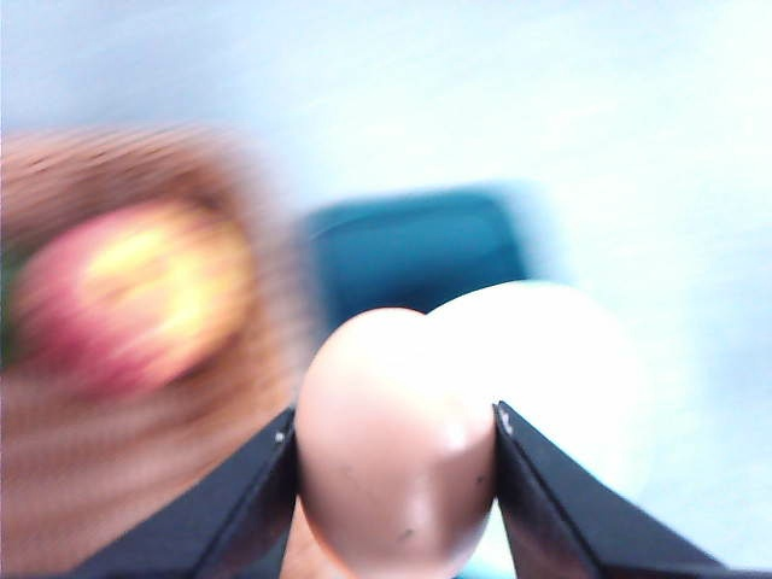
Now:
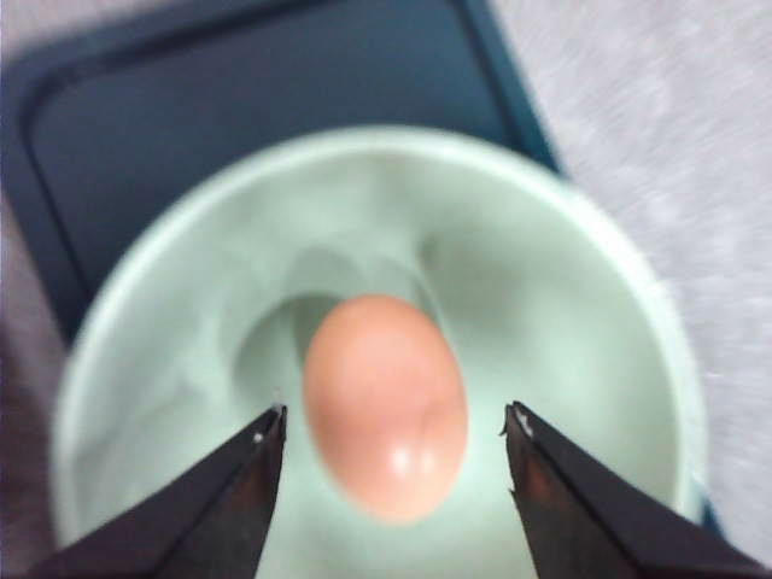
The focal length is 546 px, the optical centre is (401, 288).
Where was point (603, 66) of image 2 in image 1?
[568, 268]
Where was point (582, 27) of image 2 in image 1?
[559, 247]
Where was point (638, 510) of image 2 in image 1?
on the gripper
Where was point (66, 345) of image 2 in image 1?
hidden
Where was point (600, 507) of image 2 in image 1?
on the gripper
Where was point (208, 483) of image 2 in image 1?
on the gripper
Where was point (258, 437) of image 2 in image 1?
on the gripper
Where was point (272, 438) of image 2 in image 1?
on the gripper
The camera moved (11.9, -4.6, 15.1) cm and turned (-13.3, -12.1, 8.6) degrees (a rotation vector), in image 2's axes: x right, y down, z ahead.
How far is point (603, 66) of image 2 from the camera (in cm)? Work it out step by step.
In image 1: (568, 268)
Lens distortion: small
With the camera's turn undone = (568, 268) rotated by (13.3, 12.1, -8.6) degrees = (700, 91)
Parallax in x = 700 - 603 = 97 px
Pixels from centre = 700 - 401 = 299 px
Depth = (focal length × move right - pixels from centre × move ahead) / parallax = (546 × 11.9 - 299 × 15.1) / 97 = (6497.4 - 4514.9) / 97 = 1982.5 / 97 = 20.4 cm
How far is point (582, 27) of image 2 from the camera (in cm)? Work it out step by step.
In image 1: (559, 247)
Lens distortion: small
With the camera's turn undone = (559, 247) rotated by (13.3, 12.1, -8.6) degrees = (687, 68)
Parallax in x = 687 - 582 = 105 px
Pixels from centre = 687 - 401 = 286 px
Depth = (focal length × move right - pixels from centre × move ahead) / parallax = (546 × 11.9 - 286 × 15.1) / 105 = (6497.4 - 4318.6) / 105 = 2178.8 / 105 = 20.8 cm
